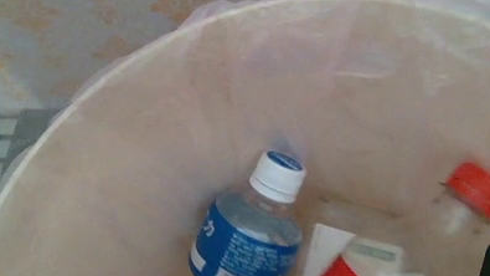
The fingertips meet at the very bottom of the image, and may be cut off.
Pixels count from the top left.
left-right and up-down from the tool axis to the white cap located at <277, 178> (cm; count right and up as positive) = 2, -11
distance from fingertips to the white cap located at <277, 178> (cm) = 20
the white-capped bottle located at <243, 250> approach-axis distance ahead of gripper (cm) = 15
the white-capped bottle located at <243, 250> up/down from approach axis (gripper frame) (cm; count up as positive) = -14
